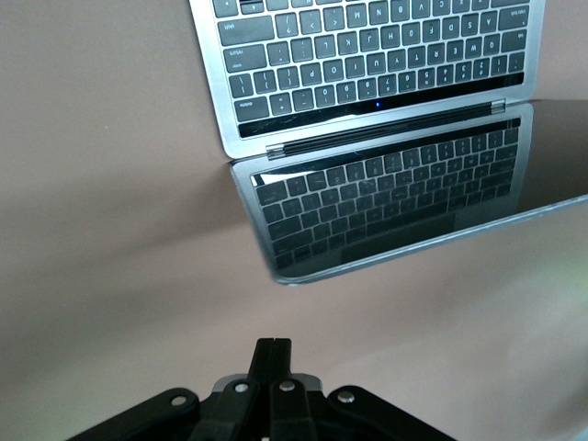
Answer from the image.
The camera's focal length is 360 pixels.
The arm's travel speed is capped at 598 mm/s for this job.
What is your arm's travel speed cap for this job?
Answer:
My arm's travel speed is capped at 598 mm/s.
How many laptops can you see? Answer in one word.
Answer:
One
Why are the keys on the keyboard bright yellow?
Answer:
They aren't yellow; they're dark grey or black.
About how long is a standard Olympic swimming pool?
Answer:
An Olympic swimming pool is 50 metres long.
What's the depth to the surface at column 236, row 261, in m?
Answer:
approximately 0.334 m
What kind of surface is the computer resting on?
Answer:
It is resting on a plain, smooth, greyish-beige surface.
